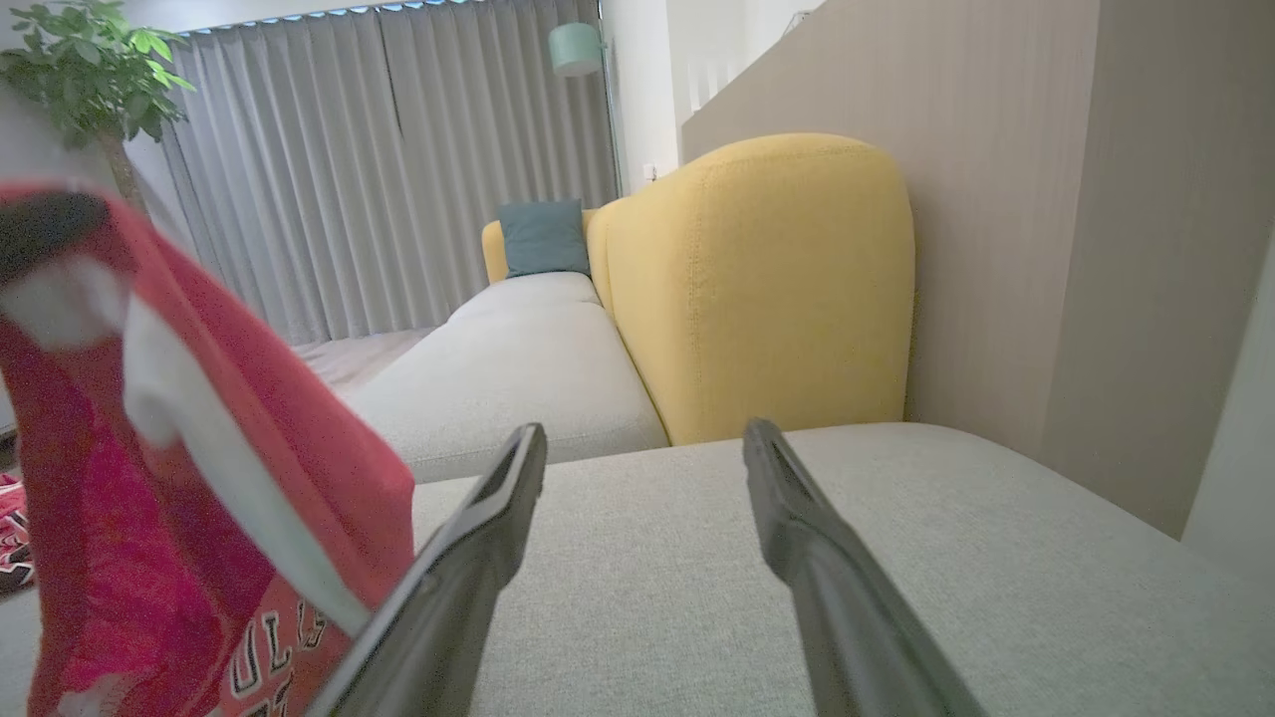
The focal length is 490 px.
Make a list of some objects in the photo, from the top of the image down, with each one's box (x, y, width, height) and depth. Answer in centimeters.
- gray curtain: [165, 0, 451, 344], 330.3 cm
- green floor lamp: [548, 23, 76, 172], 282.3 cm
- yellow and gray sofa: [353, 134, 560, 348], 56.1 cm
- dark teal cushion: [498, 199, 92, 79], 270.3 cm

